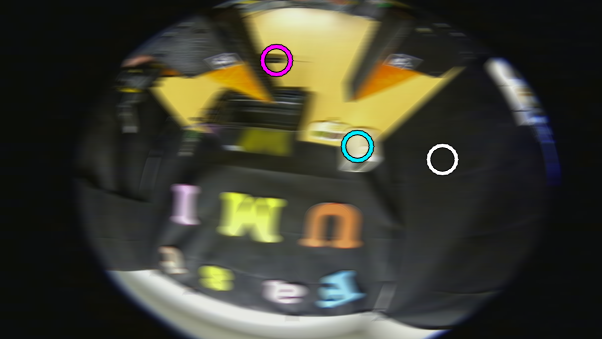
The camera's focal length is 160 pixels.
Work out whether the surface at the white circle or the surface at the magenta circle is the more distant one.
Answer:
The surface at the white circle.
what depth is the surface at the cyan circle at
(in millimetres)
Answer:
606mm.
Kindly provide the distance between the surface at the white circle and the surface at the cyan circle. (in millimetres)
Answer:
467mm.
